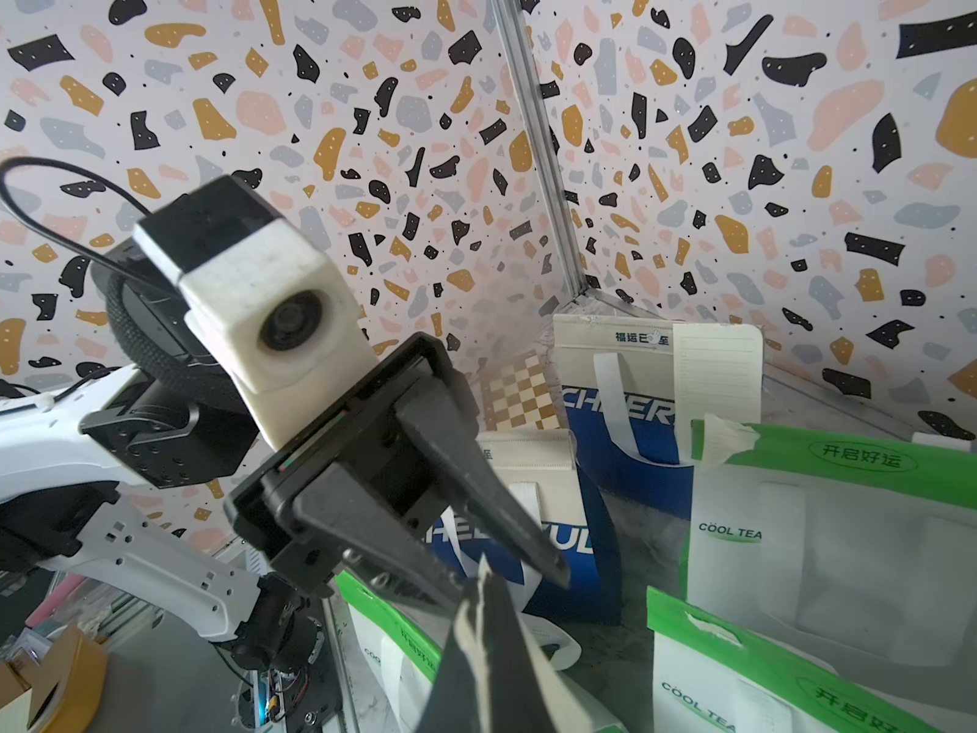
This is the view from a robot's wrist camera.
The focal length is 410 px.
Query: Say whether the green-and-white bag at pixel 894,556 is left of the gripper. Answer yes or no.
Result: No.
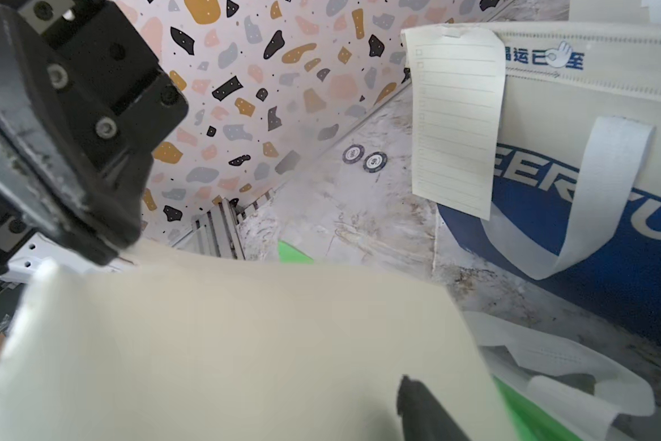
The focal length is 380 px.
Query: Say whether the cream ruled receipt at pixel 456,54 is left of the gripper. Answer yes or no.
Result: No.
